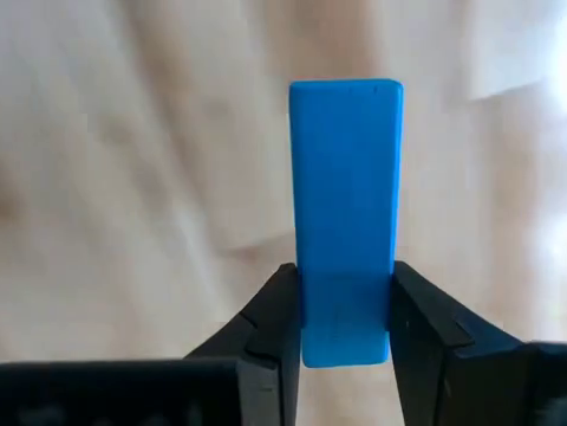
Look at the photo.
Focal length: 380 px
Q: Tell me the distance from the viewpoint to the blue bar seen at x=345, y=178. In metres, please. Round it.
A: 0.08 metres.
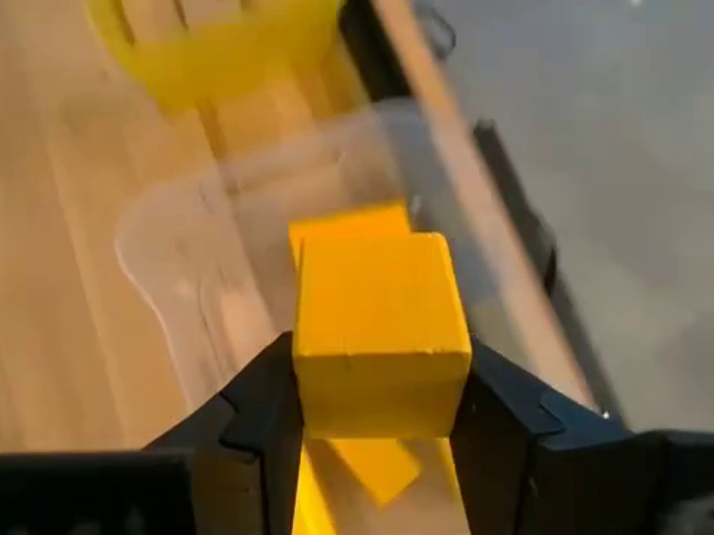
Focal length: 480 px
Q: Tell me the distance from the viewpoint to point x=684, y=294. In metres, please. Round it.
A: 0.83 metres.
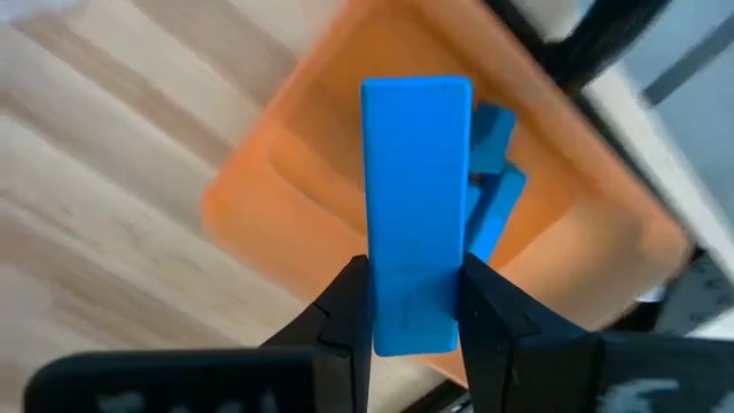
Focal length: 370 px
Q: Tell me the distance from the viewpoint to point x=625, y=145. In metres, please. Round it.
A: 0.21 metres.
